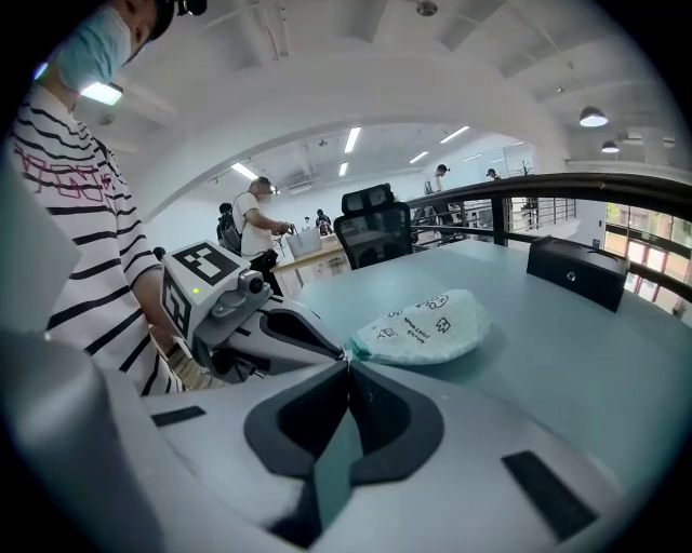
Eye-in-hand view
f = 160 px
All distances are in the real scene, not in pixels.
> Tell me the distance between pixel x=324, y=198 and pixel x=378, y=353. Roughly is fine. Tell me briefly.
Approximately 5885 millimetres.
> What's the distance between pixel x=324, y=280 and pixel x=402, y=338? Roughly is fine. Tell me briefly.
Looks like 504 millimetres.
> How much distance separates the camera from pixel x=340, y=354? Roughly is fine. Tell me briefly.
Pixel x=340, y=354 sits about 145 millimetres away.
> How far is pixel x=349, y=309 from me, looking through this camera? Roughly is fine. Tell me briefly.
Roughly 406 millimetres from the viewpoint.
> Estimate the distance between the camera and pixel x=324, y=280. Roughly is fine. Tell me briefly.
The camera is 670 millimetres from pixel x=324, y=280.
